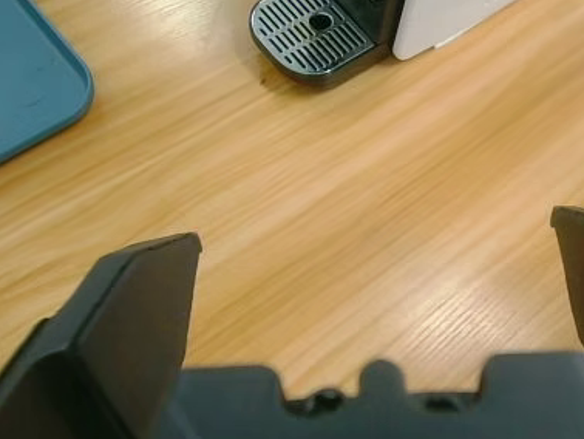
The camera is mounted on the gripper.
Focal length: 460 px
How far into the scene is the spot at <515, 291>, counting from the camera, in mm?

320 millimetres

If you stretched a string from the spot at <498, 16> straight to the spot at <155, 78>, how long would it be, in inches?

12.3 inches

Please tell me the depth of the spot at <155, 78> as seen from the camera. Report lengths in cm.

38.5 centimetres

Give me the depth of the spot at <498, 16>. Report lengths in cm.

42.9 centimetres

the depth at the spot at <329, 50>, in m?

0.372 metres

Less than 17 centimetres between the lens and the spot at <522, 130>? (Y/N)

N

